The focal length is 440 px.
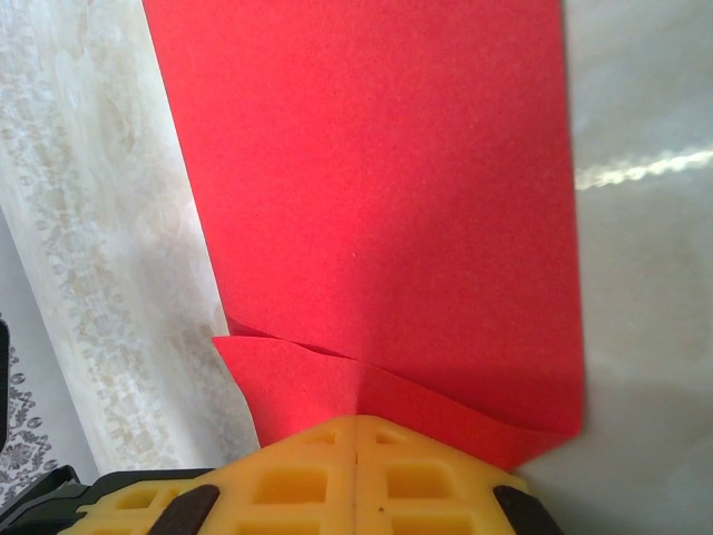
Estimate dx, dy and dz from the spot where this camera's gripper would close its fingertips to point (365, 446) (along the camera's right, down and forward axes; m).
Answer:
(0.001, -0.005, -0.018)

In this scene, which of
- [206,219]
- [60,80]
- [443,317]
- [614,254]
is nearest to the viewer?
[614,254]

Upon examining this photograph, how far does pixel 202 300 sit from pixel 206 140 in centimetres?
5.1

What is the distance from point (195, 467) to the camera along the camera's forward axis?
0.196 meters

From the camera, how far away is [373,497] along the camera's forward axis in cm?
6.1

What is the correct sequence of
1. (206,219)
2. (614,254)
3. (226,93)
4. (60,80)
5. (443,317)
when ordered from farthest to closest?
1. (60,80)
2. (206,219)
3. (226,93)
4. (443,317)
5. (614,254)

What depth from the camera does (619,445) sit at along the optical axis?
0.053 meters

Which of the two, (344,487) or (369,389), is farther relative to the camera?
(369,389)

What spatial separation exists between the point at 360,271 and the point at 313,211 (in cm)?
1.5

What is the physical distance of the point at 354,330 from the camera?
0.085 meters

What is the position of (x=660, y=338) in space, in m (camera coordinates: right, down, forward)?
(0.032, 0.007, 0.046)

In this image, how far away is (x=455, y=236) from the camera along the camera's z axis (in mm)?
63

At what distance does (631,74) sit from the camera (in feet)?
0.138

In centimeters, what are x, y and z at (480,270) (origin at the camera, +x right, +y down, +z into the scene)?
(1.7, 0.0, 6.1)

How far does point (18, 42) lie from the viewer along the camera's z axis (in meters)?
0.213

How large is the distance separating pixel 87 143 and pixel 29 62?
7.5 centimetres

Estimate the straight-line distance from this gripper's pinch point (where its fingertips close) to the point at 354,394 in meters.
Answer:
0.011

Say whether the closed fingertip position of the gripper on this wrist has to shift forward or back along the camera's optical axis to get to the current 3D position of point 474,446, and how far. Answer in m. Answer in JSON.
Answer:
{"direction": "back", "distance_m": 0.023}

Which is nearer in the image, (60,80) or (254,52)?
(254,52)

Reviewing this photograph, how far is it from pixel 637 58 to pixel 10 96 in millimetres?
338

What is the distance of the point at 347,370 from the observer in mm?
90

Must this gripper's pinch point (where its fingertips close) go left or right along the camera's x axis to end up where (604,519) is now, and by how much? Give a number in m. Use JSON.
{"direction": "right", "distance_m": 0.032}

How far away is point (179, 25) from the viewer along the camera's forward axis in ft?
0.329

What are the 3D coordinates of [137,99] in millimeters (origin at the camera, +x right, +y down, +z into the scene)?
(-66, -52, 130)

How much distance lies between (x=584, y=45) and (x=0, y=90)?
35.9 cm

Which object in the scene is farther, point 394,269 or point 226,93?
point 226,93

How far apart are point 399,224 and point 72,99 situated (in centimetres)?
17.4
